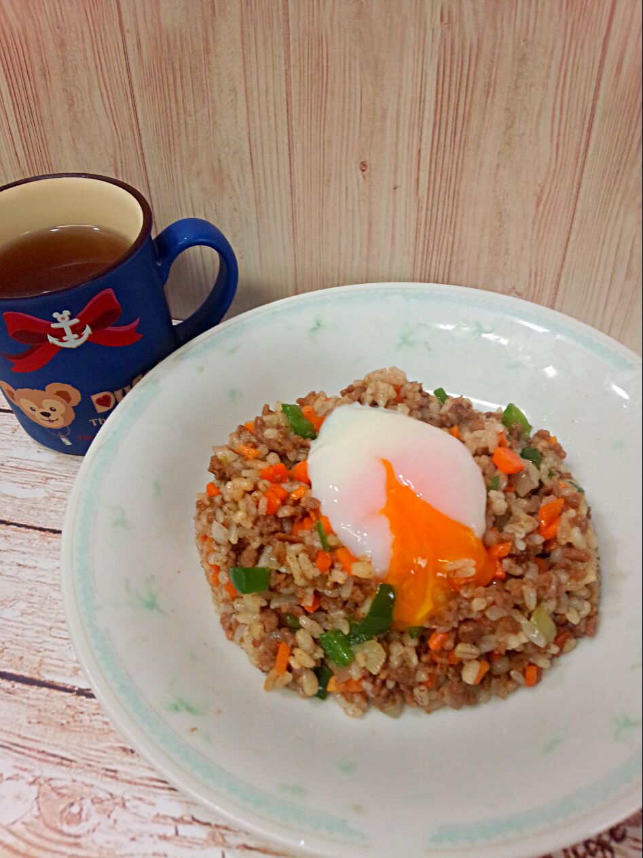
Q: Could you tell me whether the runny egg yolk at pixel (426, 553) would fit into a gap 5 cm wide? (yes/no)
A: yes
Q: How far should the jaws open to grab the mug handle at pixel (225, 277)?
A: about 3.4 cm
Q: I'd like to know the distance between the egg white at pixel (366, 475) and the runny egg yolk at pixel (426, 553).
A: about 3.8 cm
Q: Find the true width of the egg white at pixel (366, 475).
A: about 6.8 cm
